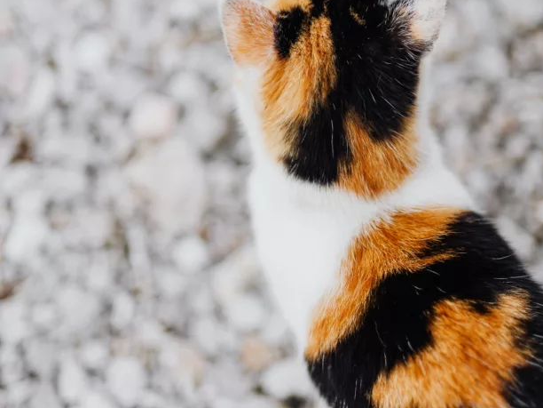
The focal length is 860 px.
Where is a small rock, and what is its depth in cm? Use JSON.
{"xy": [171, 184], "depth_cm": 52.4}
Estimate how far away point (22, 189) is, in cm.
52.4
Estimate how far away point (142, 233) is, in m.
0.518
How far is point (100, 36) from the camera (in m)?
0.565
